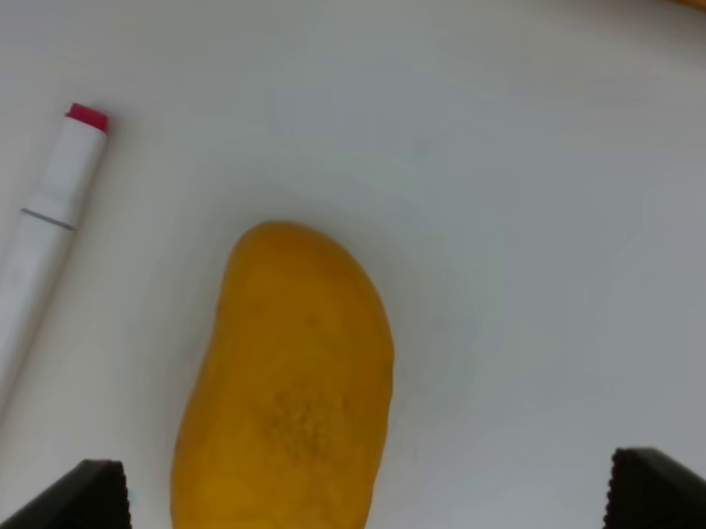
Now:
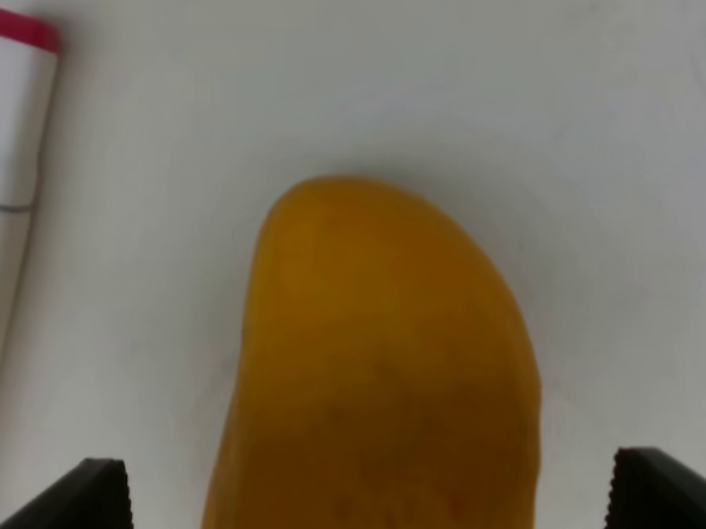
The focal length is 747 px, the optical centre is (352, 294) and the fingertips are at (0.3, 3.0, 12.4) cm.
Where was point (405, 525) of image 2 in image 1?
[317, 409]
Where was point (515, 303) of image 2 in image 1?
[380, 300]
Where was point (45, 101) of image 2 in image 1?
[97, 163]
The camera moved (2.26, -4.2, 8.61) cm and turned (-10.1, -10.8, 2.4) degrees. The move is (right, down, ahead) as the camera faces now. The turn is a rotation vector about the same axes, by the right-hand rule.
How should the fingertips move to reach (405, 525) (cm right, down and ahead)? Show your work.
In image 1: (317, 409)
Lens distortion: small
With the camera's turn undone = (317, 409) rotated by (10.1, 10.8, -2.4) degrees = (461, 275)
Shift in y = 275 - 525 = -250 px
Pixels from centre = 275 - 294 = -19 px
Depth = (focal length * move down - pixels from centre * move ahead) / shift = (747 * (-4.2) - (-19) * 8.61) / (-250) = (-3137.4 - (-163.59)) / (-250) = -2973.81 / (-250) = 11.9 cm
Right of the camera = (x - centre x) * depth / focal length = (405 - 352) * 11.9 / 747 = 0.8 cm
Down from the camera = (y - centre y) * depth / focal length = (525 - 294) * 11.9 / 747 = 3.7 cm
Offset = (right, down, depth) - fingertips = (0.8, 3.7, 11.9) - (0.3, 3.0, 12.4) = (0.5, 0.7, -0.5) cm
Would the fingertips close on that exact spot? yes
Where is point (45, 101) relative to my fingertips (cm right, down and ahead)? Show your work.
In image 1: (97, 163)
Lens distortion: small
With the camera's turn undone = (97, 163) rotated by (10.1, 10.8, -2.4) degrees = (231, 39)
Shift in x = 231 - 45 = 186 px
Pixels from centre = 231 - 352 = -121 px
Depth = (focal length * move right - pixels from centre * move ahead) / shift = (747 * 2.26 - (-121) * 8.61) / 186 = (1688.22 - (-1041.81)) / 186 = 2730.03 / 186 = 14.7 cm
Right of the camera = (x - centre x) * depth / focal length = (45 - 352) * 14.7 / 747 = -6.0 cm
Down from the camera = (y - centre y) * depth / focal length = (101 - 294) * 14.7 / 747 = -3.8 cm
Offset = (right, down, depth) - fingertips = (-6.0, -3.8, 14.7) - (0.3, 3.0, 12.4) = (-6.3, -6.8, 2.3) cm
Would the fingertips close on that exact spot? no
